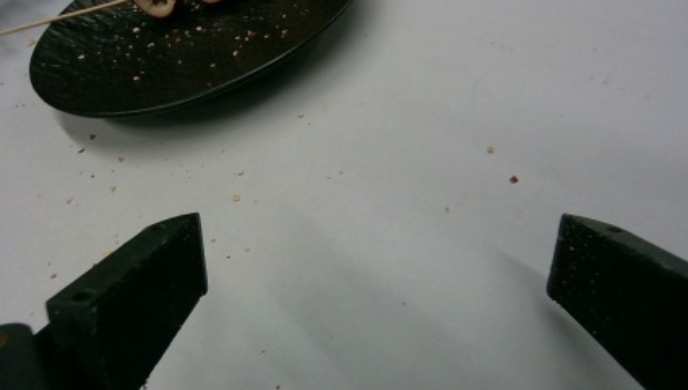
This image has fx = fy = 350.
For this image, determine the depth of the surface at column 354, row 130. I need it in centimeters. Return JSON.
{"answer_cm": 15.5}

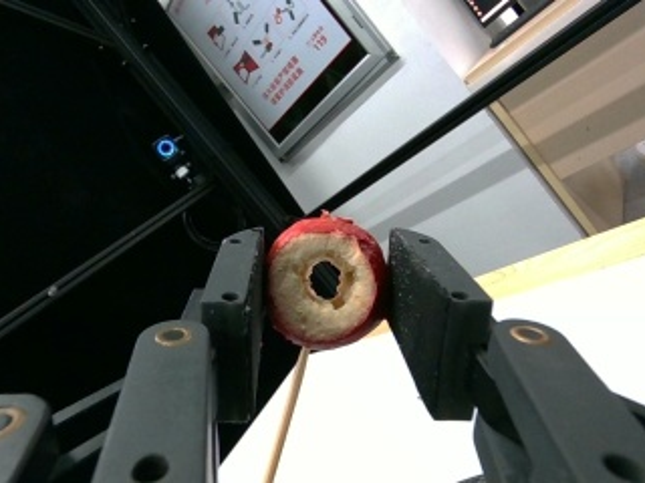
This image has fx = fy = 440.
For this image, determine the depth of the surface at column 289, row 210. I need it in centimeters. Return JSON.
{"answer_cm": 178.9}

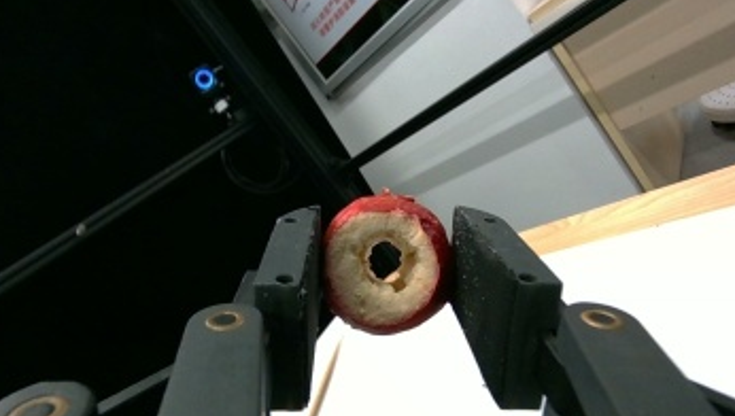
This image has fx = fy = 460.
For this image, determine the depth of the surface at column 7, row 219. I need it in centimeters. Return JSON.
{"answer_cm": 116.1}

